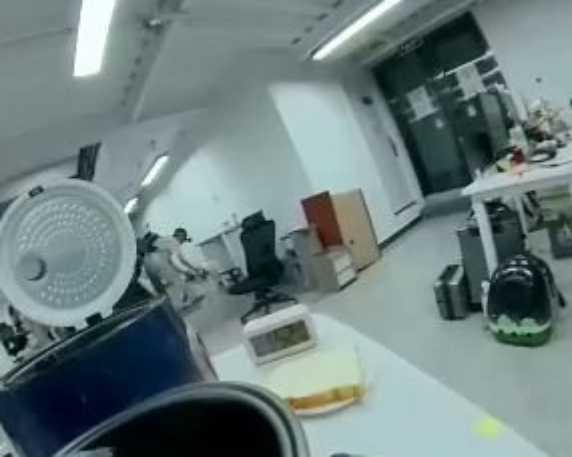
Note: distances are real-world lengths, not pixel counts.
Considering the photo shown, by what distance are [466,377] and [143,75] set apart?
3433mm

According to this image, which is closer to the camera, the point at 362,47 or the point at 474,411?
the point at 474,411

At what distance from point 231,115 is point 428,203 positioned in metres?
3.29

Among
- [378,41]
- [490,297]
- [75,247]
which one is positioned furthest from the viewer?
[378,41]

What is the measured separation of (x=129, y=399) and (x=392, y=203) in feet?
15.17

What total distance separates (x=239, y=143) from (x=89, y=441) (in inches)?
161.01

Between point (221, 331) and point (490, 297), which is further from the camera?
point (221, 331)

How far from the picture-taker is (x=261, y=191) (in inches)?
160.13

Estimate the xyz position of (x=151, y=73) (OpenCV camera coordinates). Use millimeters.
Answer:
(-1182, -1526, 2667)

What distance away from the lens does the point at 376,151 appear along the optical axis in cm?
455.8

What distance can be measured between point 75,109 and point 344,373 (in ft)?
11.82

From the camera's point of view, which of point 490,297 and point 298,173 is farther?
point 298,173

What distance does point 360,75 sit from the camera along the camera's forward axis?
15.889 feet

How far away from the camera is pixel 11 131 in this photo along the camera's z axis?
232.5cm

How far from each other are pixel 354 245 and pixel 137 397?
335.1 cm

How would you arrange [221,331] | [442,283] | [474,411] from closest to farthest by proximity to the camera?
[474,411] < [442,283] < [221,331]

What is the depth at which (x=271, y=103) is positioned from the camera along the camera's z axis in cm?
351.3

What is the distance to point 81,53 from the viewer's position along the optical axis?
1633 mm

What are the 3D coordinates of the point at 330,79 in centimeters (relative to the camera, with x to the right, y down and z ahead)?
(64.8, -207.6, 428.9)

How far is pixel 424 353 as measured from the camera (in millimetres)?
1578

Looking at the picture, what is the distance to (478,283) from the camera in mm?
1741

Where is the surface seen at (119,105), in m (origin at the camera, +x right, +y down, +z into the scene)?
(-1.829, -1.520, 3.206)

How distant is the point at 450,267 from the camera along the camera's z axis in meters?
1.99
